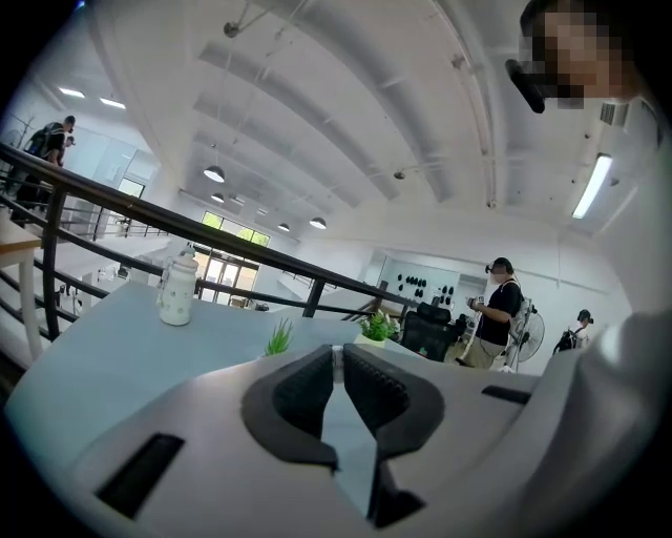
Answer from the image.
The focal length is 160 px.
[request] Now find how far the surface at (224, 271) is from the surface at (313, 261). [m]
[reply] 3.29 m
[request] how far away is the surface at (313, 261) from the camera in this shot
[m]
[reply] 5.79 m
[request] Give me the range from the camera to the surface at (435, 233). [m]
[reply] 3.32 m
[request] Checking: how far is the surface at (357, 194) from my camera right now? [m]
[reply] 4.63 m
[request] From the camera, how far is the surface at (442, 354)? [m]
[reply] 1.16 m
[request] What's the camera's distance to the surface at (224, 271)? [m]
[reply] 5.00 m
